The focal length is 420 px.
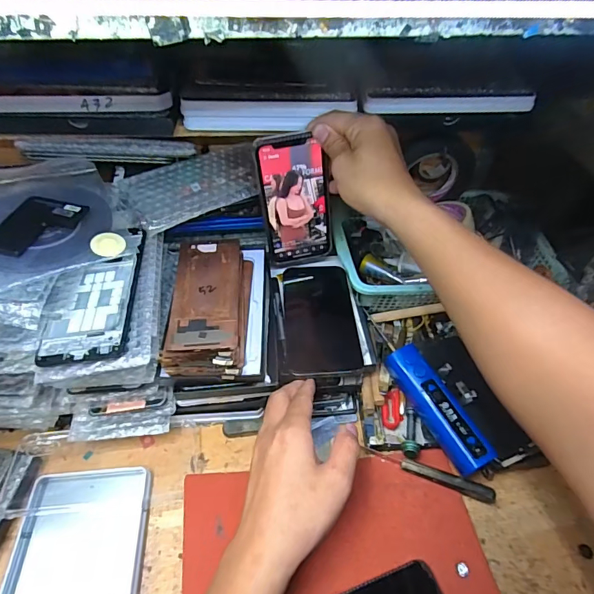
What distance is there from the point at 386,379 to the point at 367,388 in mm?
23

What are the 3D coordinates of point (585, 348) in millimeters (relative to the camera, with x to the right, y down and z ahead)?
(175, 31, 256)

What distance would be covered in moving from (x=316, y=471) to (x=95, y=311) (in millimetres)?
231

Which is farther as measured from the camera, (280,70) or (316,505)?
(280,70)

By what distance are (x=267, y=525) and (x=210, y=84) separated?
1.282ft

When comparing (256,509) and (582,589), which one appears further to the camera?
(582,589)

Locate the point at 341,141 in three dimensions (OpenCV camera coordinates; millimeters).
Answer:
(43, -149, 403)

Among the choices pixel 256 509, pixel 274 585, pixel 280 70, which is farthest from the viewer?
pixel 280 70

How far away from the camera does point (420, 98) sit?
434mm

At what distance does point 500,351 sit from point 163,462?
320mm

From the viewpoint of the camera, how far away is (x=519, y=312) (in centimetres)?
28.4

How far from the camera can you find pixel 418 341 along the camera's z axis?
0.511 metres

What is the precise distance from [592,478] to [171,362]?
317 mm

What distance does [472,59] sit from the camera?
1.496 feet

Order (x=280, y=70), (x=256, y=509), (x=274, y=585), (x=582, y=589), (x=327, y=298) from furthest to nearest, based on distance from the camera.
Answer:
(x=327, y=298) > (x=280, y=70) > (x=582, y=589) > (x=256, y=509) > (x=274, y=585)

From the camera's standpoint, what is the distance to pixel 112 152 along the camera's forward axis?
429 millimetres

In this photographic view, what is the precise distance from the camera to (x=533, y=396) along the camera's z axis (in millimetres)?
277

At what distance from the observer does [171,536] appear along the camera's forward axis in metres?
0.369

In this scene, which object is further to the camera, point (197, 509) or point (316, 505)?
point (197, 509)

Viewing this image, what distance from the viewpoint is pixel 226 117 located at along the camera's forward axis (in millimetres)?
434

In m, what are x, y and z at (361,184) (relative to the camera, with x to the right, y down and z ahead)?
(0.058, -0.100, 0.375)

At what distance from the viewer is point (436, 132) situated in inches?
21.16

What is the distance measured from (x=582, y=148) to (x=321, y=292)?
1.102 feet
